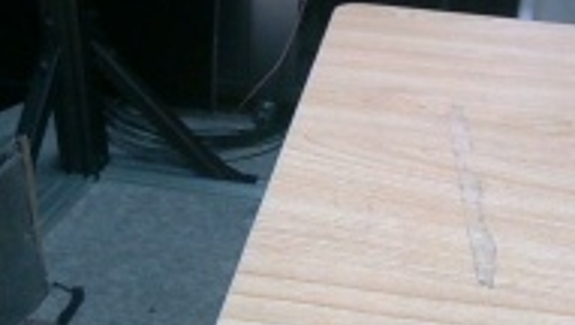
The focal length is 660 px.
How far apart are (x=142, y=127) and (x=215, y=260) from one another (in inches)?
17.88

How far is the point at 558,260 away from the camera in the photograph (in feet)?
0.765

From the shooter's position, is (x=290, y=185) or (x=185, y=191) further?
(x=185, y=191)

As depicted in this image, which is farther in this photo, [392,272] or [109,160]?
[109,160]

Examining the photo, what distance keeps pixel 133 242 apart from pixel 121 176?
0.790ft

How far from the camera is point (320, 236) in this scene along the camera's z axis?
242 millimetres

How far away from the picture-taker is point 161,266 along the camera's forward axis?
3.818 feet

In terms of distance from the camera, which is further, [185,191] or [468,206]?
[185,191]

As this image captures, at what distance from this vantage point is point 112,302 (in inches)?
42.50

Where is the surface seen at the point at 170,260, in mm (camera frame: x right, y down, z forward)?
(-210, 175, 1181)

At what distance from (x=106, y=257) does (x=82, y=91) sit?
301mm

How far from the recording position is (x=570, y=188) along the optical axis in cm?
27.5

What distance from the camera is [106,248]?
1.200m

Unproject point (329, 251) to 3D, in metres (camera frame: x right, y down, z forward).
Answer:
(0.015, 0.031, 0.233)

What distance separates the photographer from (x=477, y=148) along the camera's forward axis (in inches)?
11.99

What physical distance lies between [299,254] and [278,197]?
3.7 centimetres

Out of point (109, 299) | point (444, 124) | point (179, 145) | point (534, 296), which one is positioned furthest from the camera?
point (179, 145)

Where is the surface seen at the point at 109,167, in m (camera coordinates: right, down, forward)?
(-0.391, 0.009, 1.448)

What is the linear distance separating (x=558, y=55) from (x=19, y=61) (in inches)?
49.87

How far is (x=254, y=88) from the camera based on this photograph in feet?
5.086

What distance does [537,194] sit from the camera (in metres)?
0.271

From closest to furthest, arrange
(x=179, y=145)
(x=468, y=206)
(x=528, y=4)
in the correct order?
(x=468, y=206) < (x=179, y=145) < (x=528, y=4)

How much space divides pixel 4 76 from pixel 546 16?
4.360 feet
